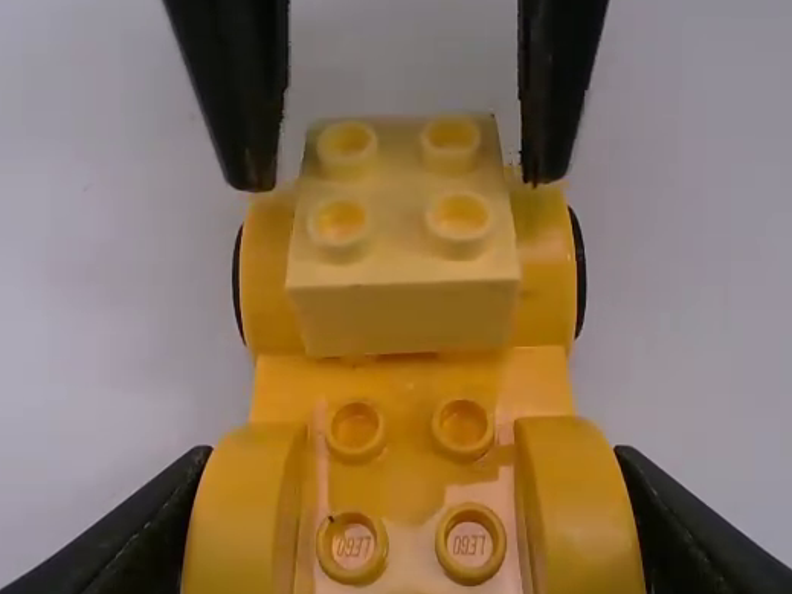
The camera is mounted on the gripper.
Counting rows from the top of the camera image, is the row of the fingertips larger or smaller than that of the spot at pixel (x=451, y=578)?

Smaller.

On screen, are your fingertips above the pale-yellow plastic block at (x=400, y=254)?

No.

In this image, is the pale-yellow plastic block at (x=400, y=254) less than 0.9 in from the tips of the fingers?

No.

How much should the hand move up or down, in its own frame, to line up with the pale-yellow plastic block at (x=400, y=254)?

Up 1.5 in.

